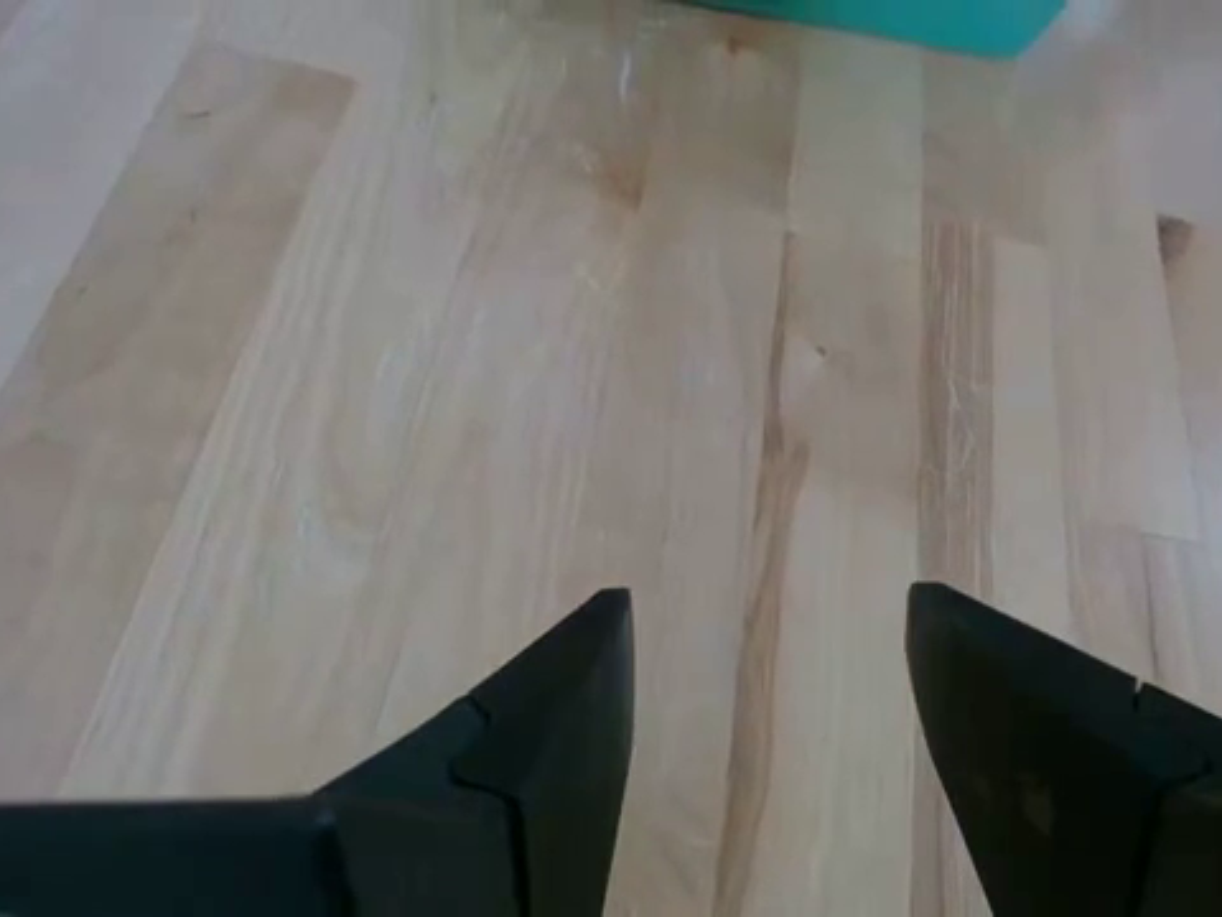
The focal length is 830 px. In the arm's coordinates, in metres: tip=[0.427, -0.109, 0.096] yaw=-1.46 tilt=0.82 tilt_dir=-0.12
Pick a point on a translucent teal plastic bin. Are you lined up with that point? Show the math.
Translucent teal plastic bin: pixel (996, 39)
Spot straight below the gripper: (631, 721)
Error right in the image ≈ 0.129 m
Error up in the image ≈ 0.251 m
Image right, in the arm's axes = (cos(yaw), sin(yaw)) = (cos(-1.46), sin(-1.46)) = (0.111, -0.994)
Image up, in the arm's axes = (-sin(yaw), cos(yaw)) = (0.994, 0.111)
Move = error right · image right + error up · image up = 0.129 · (0.111, -0.994) + 0.251 · (0.994, 0.111) = (0.264, -0.100) m
Goal = tip + move = (0.427, -0.109) + (0.264, -0.100) = (0.691, -0.209) m
Distance to move = √(0.264² + (-0.100)²) = 0.282 m
Lined up (within 0.02 m)? 0.282 ≥ 0.02, so no
